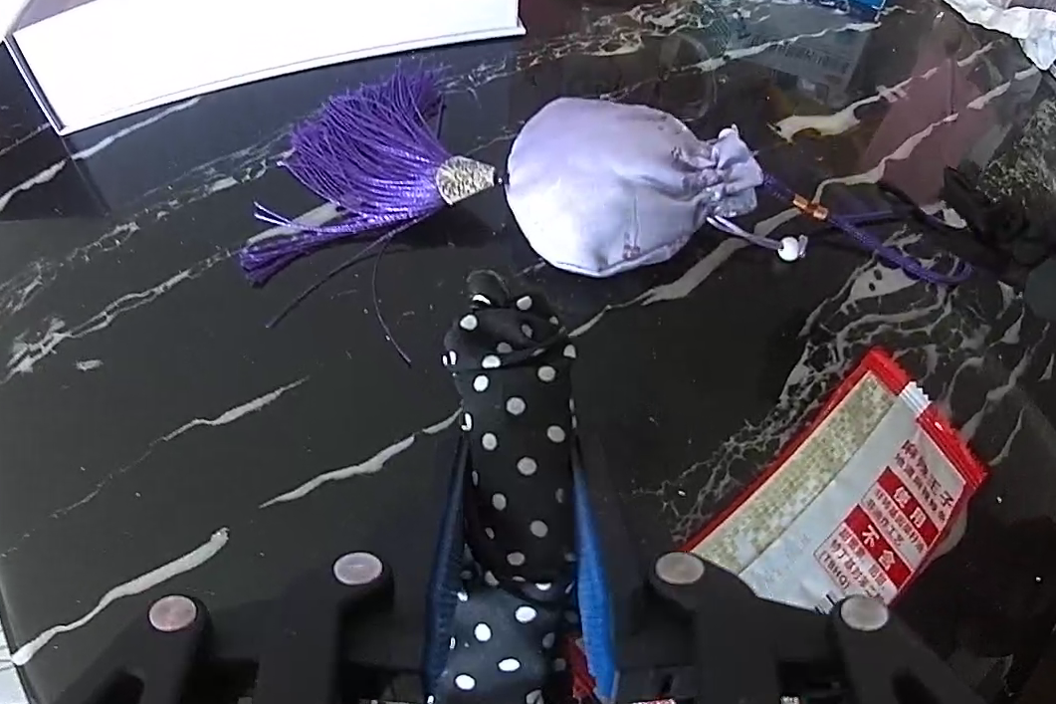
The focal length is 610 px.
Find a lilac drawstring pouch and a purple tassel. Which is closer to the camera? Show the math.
Lilac drawstring pouch: at (607, 191), depth: about 16.9 cm
Purple tassel: at (368, 171), depth: about 20.6 cm
Comparison: 16.9 < 20.6
Answer: lilac drawstring pouch
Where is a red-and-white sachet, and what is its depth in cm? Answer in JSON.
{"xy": [846, 490], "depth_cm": 14.2}
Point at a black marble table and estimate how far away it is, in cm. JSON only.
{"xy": [149, 380], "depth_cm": 16.2}
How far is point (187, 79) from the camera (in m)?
0.228
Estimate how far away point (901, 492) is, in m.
0.142
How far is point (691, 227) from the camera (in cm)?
17.5
